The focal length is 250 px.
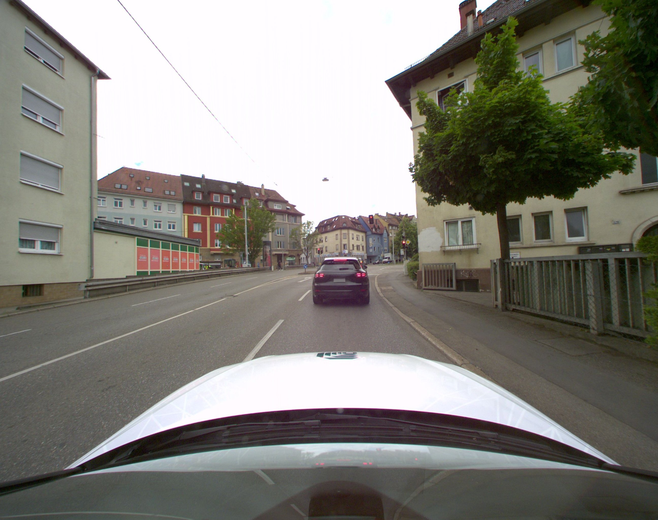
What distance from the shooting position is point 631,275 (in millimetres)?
3306

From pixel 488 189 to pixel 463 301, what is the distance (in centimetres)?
353

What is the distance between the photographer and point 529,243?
899cm

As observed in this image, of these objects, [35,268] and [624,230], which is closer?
[624,230]

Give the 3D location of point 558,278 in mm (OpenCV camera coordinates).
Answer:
(4081, 354, 4474)

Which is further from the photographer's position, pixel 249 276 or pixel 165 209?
pixel 165 209

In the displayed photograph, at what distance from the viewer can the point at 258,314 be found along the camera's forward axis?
23.4 feet

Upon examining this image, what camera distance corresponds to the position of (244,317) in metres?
6.80

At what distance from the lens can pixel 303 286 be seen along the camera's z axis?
1418 centimetres

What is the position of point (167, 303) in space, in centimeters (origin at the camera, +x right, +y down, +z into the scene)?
(-636, 170, 941)

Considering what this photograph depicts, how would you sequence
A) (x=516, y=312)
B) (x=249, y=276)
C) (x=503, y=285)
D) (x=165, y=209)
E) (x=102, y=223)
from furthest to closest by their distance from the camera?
(x=165, y=209), (x=249, y=276), (x=102, y=223), (x=503, y=285), (x=516, y=312)

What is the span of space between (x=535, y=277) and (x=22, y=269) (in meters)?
17.9

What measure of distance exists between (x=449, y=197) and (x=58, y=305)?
14.5 m

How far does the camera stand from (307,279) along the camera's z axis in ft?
59.9

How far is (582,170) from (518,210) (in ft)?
16.9

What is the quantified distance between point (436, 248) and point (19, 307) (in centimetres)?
1605

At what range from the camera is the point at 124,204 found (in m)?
43.3

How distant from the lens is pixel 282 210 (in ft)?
200

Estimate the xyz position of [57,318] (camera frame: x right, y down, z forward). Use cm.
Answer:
(-847, 180, 755)

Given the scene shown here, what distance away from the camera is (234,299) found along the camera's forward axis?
999 centimetres

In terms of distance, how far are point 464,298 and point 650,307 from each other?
5381mm

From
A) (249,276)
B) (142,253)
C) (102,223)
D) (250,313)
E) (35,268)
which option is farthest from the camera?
(249,276)

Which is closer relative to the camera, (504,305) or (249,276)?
(504,305)
